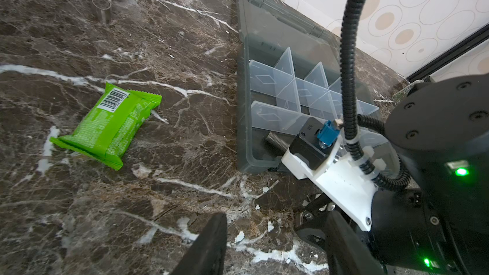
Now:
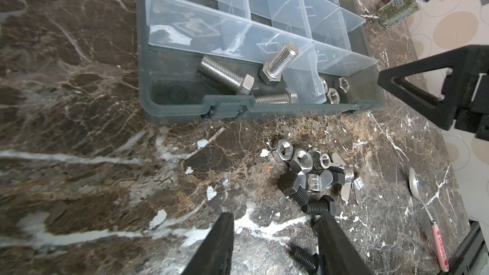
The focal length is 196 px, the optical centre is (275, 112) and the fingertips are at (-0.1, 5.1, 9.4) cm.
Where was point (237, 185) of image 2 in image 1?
[286, 224]
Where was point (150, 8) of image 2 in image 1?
[252, 108]
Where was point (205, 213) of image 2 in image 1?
[266, 240]
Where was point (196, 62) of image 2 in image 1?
[263, 135]
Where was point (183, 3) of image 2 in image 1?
[269, 106]
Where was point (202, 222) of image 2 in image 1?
[264, 247]
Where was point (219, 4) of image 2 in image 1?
[277, 99]
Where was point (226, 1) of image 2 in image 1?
[282, 98]
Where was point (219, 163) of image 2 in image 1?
[275, 205]
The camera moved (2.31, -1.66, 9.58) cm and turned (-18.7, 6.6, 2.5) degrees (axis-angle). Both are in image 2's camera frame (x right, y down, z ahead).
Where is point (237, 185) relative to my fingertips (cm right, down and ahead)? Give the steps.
Match in image 1: (286, 224)
Lens distortion: small, but non-square pixels can throw off triangulation
Depth ≈ 17.8 cm
Right of the camera ≈ -3.4 cm
Down from the camera ≈ 6.2 cm
Offset = (right, down, depth) − fingertips = (-3.4, 6.2, 17.8) − (-0.1, 5.1, 9.4) = (-3.3, 1.1, 8.4) cm
If I closed now, would that point be between the fingertips? no
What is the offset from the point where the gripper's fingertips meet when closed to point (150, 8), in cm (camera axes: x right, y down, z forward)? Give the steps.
Match in image 1: (252, 108)
Lens distortion: small
Without the rotation = (252, 108) rotated by (18.7, -6.6, -2.5) degrees = (225, 42)
Shift in x = 225 − 150 = 75 px
Pixels from centre = 225 − 275 = -50 px
Depth = (focal length × move right − pixels from centre × move ahead) ÷ shift = (196 × 2.31 − (-50) × 9.58) ÷ 75 = (452.76 − (-479)) ÷ 75 = 931.76 ÷ 75 = 12.4 cm
Right of the camera ≈ -7.9 cm
Down from the camera ≈ -6.2 cm
Offset = (right, down, depth) − fingertips = (-7.9, -6.2, 12.4) − (-0.1, 5.1, 9.4) = (-7.8, -11.3, 3.0) cm
If I closed now, would that point be between the fingertips? no
